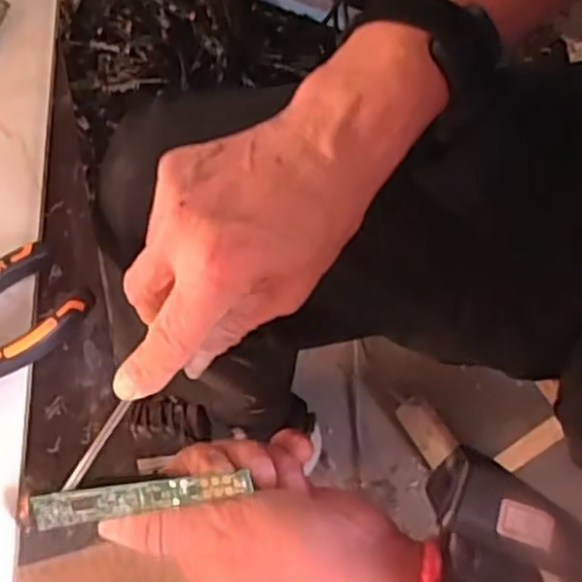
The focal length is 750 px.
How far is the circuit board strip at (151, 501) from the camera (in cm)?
32.2
